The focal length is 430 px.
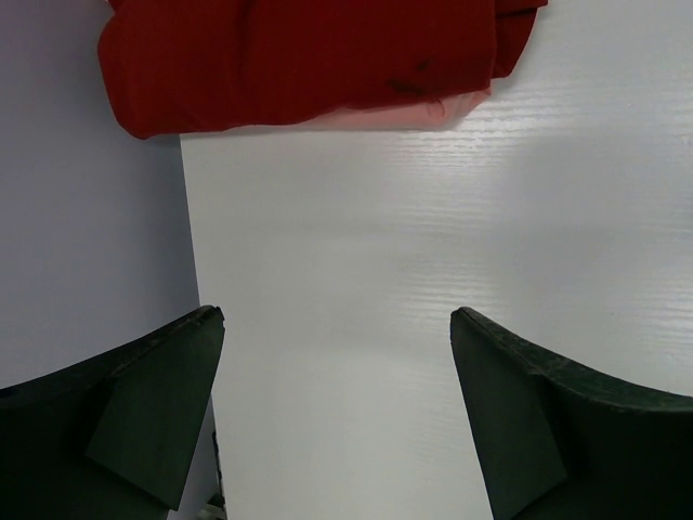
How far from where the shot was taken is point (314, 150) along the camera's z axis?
0.888ft

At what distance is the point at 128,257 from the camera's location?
1.000 ft

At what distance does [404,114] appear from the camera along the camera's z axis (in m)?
0.218

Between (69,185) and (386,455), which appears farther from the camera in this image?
(386,455)

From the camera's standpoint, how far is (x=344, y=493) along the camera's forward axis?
0.328 metres

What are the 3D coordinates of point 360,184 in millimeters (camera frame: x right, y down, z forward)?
(7, -51, 265)

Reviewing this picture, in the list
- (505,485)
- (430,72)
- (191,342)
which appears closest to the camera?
(505,485)

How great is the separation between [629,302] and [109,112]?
0.340m

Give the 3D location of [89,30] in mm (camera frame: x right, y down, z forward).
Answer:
(-165, -149, 266)

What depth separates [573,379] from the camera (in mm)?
81

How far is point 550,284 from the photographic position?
0.237 meters

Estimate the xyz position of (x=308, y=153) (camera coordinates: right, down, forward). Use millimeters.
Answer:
(-27, -73, 273)

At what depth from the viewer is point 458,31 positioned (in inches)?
6.84

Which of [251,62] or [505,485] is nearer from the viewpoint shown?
[505,485]

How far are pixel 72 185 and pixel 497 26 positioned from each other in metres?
0.259

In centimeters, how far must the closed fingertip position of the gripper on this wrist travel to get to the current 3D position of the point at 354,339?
14.8

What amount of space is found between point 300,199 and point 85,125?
0.145 meters

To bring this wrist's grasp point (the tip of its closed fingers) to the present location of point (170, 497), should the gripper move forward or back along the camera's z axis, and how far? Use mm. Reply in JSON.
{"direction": "back", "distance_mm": 40}

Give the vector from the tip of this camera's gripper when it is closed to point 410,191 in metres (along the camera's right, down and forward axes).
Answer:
(0.043, -0.061, 0.105)

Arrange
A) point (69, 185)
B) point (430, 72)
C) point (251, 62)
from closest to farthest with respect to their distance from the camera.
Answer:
point (430, 72) < point (251, 62) < point (69, 185)

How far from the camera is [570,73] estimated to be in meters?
0.211

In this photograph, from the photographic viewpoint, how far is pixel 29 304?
0.806 ft

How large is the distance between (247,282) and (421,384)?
144 mm

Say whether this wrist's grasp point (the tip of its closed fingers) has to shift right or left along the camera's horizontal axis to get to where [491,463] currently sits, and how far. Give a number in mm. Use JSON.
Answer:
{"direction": "right", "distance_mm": 41}

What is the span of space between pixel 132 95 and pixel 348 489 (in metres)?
0.309

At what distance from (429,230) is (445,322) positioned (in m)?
0.059

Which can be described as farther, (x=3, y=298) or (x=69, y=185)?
(x=69, y=185)
